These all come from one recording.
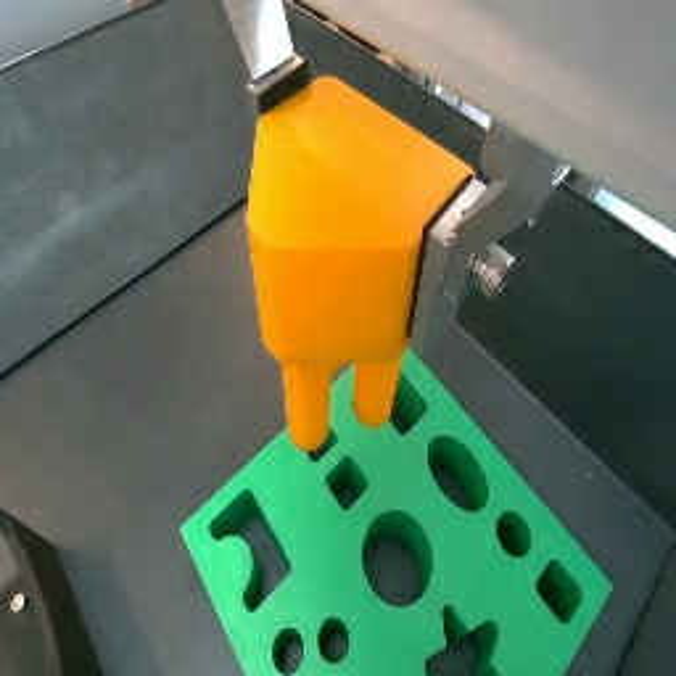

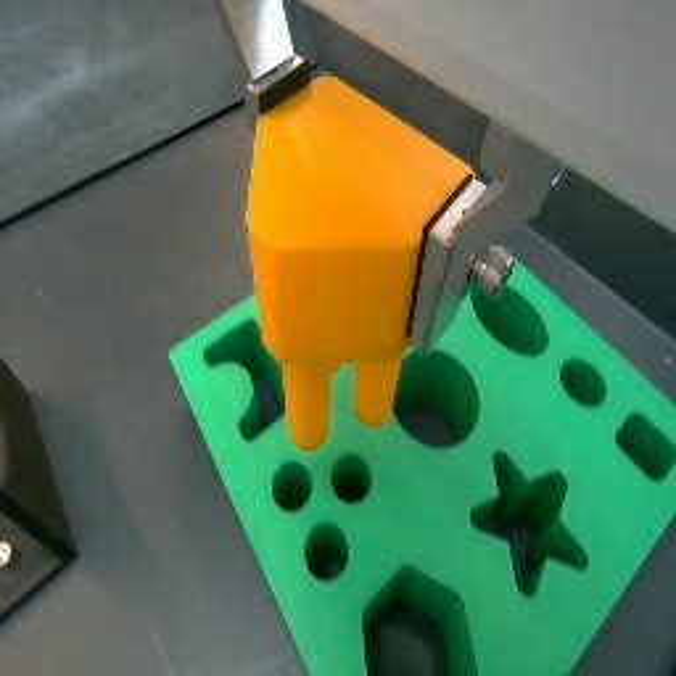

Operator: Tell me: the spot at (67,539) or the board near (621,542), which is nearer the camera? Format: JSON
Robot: {"result": "board near (621,542)"}
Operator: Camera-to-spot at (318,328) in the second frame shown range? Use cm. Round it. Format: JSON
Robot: {"result_cm": 12}
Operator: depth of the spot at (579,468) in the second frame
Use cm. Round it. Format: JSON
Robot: {"result_cm": 22}
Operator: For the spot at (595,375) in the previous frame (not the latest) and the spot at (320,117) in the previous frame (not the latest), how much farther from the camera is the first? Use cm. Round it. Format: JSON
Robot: {"result_cm": 23}
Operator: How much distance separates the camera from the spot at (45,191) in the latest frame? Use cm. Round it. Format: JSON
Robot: {"result_cm": 41}
